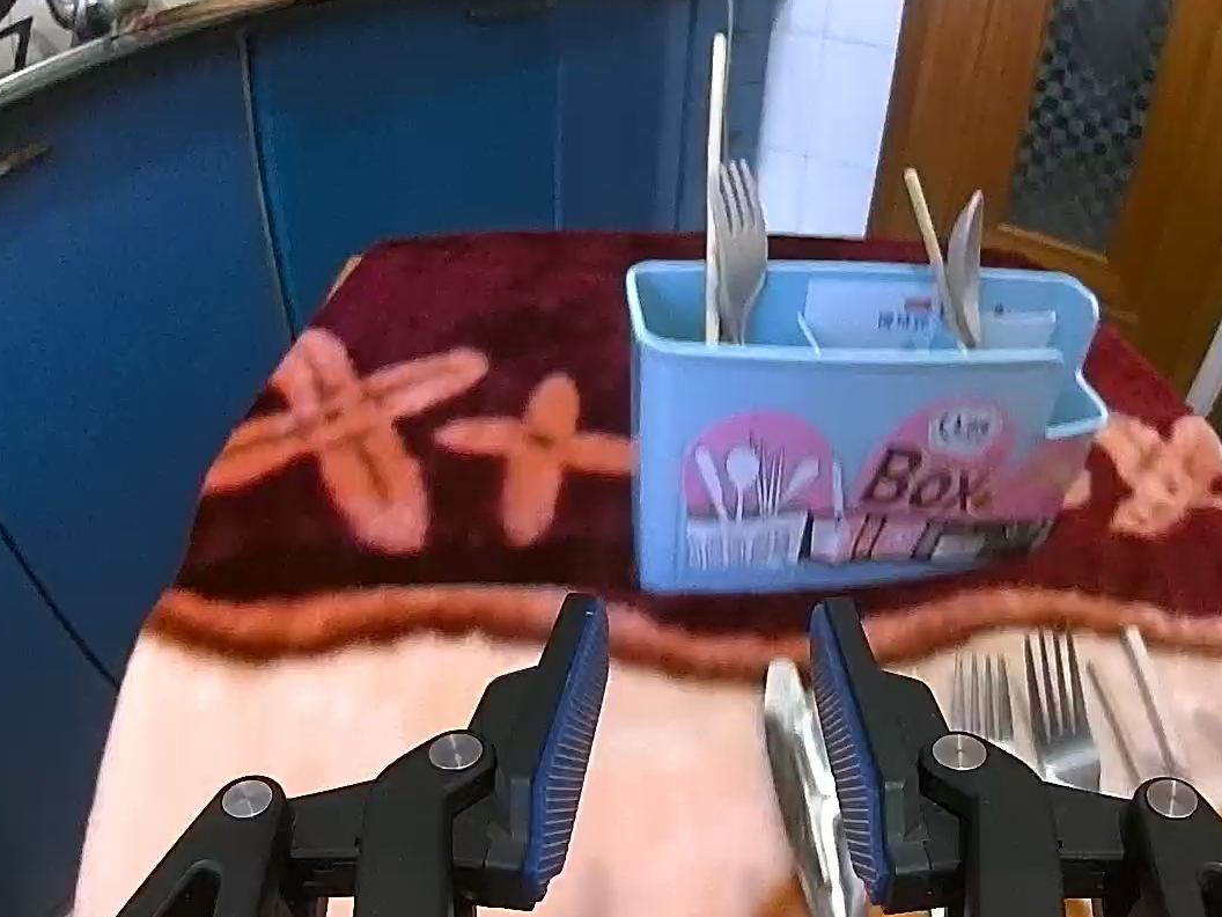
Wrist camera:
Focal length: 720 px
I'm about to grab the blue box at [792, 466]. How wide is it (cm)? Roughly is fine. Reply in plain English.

The blue box at [792, 466] is roughly 13 centimetres across.

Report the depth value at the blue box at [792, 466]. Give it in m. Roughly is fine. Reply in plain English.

Relative to the camera, the blue box at [792, 466] sits at a depth of 0.24 metres.

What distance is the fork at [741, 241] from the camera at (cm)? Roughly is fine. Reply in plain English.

Relative to the camera, the fork at [741, 241] sits at a depth of 24 centimetres.

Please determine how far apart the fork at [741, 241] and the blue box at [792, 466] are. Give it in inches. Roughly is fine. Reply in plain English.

The blue box at [792, 466] lies at a distance from the fork at [741, 241] of about 3 inches.

